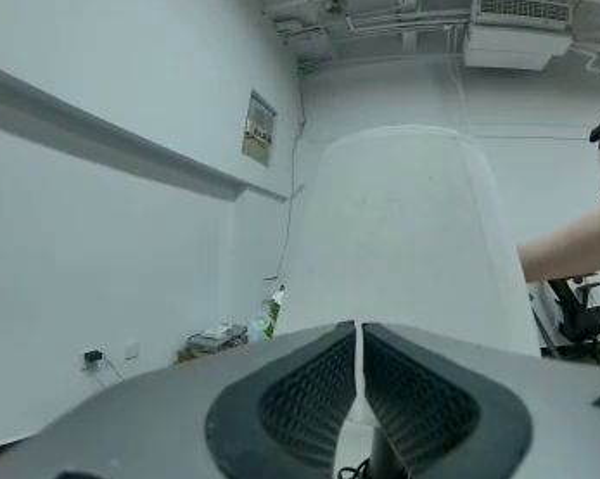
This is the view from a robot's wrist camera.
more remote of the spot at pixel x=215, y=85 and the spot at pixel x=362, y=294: The spot at pixel x=215, y=85.
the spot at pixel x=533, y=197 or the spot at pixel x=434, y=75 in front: The spot at pixel x=533, y=197.
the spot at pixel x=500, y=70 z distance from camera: 6.1 ft.
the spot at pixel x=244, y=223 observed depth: 7.4 ft.
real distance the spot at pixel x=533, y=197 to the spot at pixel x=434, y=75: 5.4 ft.
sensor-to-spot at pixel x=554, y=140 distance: 5.5 ft.
